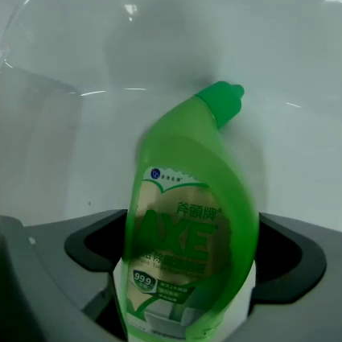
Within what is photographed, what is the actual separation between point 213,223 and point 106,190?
0.107 m

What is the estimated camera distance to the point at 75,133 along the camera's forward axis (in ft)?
0.437

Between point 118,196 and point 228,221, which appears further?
point 118,196

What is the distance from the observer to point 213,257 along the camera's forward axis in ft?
0.215

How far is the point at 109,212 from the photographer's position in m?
0.092

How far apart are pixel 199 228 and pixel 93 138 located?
0.141 m

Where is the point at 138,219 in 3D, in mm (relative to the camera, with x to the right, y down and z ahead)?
(-21, 32, 78)

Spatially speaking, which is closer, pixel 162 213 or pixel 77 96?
pixel 162 213

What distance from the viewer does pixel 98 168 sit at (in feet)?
0.409

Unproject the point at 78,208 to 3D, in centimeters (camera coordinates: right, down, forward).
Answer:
(-11.1, 4.6, 12.9)

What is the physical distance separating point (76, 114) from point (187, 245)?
7.52 inches

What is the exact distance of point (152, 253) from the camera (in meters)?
0.074

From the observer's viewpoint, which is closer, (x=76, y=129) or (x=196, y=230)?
(x=196, y=230)

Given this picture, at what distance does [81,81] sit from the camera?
4.62 inches

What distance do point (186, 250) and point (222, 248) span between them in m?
0.022

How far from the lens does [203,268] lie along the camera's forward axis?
0.066 meters

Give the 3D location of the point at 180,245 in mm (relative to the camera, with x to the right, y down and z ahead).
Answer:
(5, 46, 70)

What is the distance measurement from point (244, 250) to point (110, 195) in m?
0.124

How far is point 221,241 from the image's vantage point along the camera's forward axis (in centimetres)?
6.5

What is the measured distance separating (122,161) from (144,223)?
6.8 centimetres

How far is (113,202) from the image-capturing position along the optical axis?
120 mm
